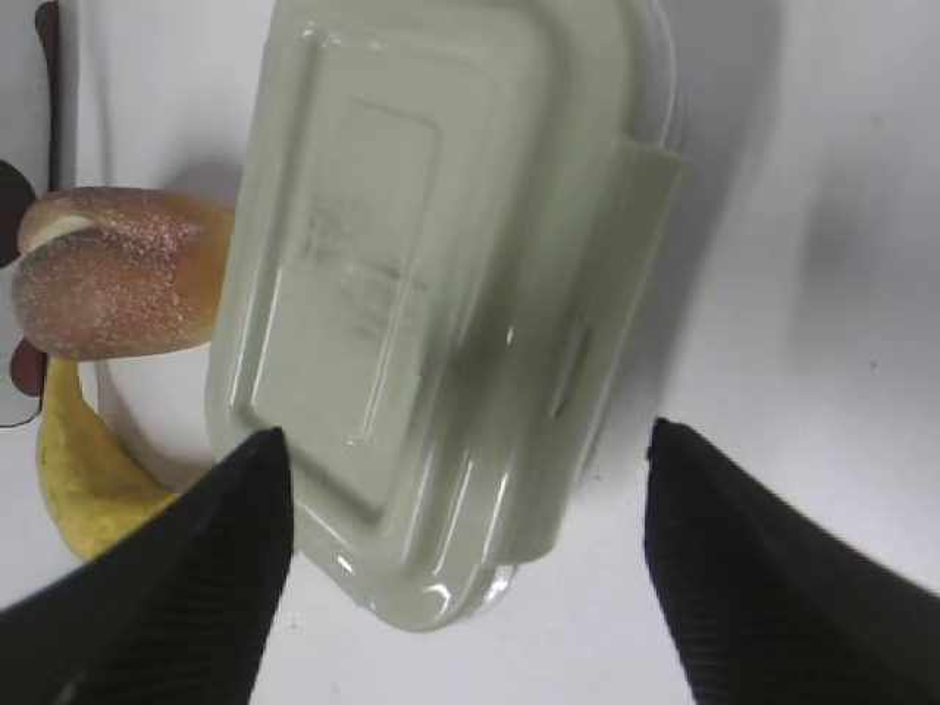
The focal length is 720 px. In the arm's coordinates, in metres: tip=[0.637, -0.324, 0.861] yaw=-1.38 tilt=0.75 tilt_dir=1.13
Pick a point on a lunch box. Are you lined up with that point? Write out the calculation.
Lunch box: pixel (441, 294)
Going straight down, the gripper lands at: (546, 451)
Gap right in the picture: about -0.019 m
Gap up in the picture: about 0.031 m
Picture right, in the arm's axes = (cos(yaw), sin(yaw)) = (cos(-1.38), sin(-1.38)) = (0.190, -0.982)
Picture up, in the arm's axes = (-sin(yaw), cos(yaw)) = (0.982, 0.190)
Move = gap right * picture right + gap up * picture up = -0.019 * (0.190, -0.982) + 0.031 * (0.982, 0.190) = (0.027, 0.025) m
Goal = tip + move = (0.637, -0.324) + (0.027, 0.025) = (0.664, -0.299) m
Distance to move = sqrt(0.027^2 + 0.025^2) = 0.037 m
Lined up (within 0.02 m)? 0.037 >= 0.02, so no
